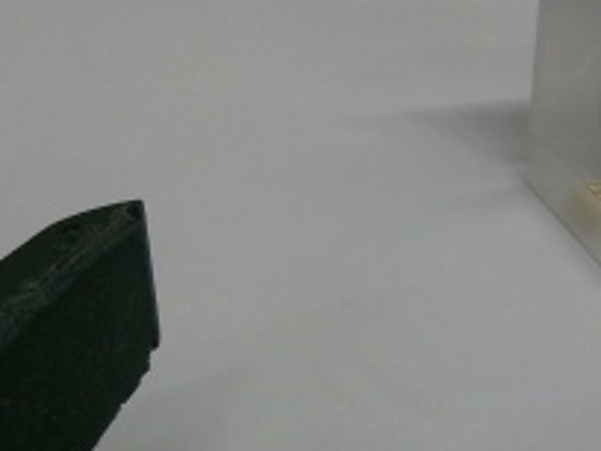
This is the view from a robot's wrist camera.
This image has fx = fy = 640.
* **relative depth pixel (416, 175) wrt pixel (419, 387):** 3.4 in
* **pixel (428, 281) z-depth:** 8.4 in
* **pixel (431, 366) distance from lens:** 7.3 in
